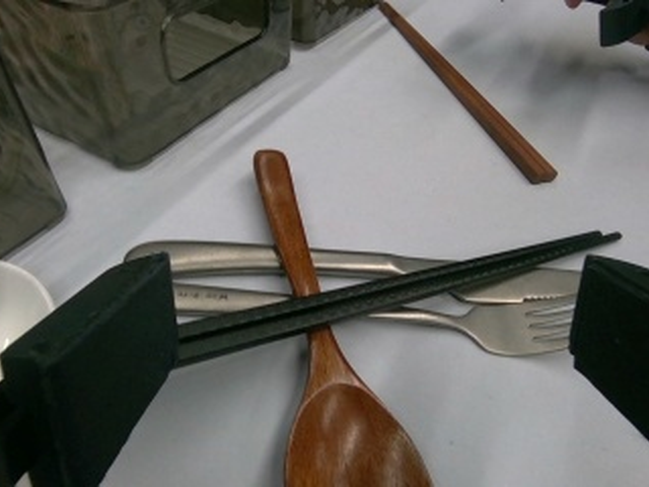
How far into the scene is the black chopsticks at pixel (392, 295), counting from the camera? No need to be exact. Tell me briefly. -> Roughly 16 cm.
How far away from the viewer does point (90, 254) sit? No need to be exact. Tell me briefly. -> 18 cm, roughly.
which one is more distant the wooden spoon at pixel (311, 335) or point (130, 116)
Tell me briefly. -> Looks like point (130, 116).
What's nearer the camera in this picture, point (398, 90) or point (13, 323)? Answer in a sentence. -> That's point (13, 323).
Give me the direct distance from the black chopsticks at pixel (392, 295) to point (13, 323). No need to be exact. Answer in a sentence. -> The distance is about 13 cm.
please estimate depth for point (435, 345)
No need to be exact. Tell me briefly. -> Maybe 17 cm.
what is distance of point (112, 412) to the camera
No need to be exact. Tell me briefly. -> Roughly 7 cm.
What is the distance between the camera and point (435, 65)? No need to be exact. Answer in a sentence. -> Its depth is about 32 cm.
